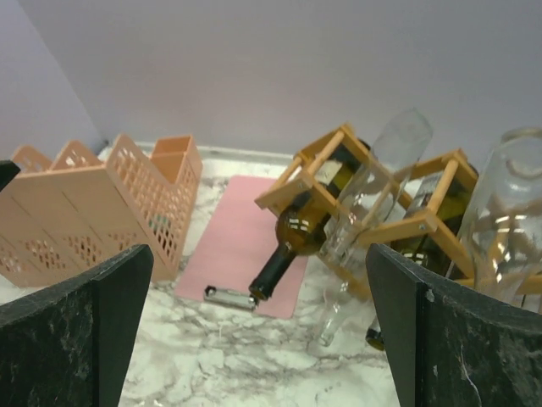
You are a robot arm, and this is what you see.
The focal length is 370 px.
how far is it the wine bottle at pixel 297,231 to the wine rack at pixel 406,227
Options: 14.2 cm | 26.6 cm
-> 14.2 cm
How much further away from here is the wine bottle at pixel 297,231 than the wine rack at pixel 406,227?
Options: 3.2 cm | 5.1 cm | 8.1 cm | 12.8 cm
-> 8.1 cm
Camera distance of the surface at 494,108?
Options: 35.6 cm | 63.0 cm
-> 63.0 cm
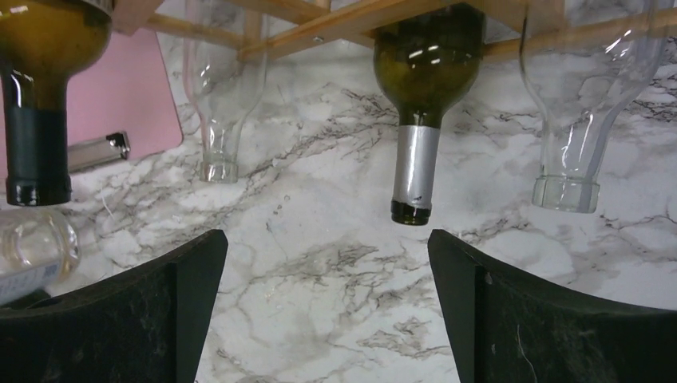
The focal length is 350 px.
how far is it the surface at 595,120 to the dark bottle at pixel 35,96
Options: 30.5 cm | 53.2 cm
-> 30.5 cm
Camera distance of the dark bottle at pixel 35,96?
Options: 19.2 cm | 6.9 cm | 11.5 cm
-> 19.2 cm
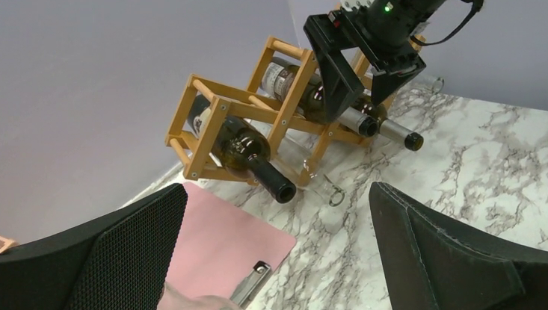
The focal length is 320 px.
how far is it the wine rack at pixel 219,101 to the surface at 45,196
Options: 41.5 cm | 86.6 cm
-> 41.5 cm
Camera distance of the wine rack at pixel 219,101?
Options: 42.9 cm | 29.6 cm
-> 42.9 cm
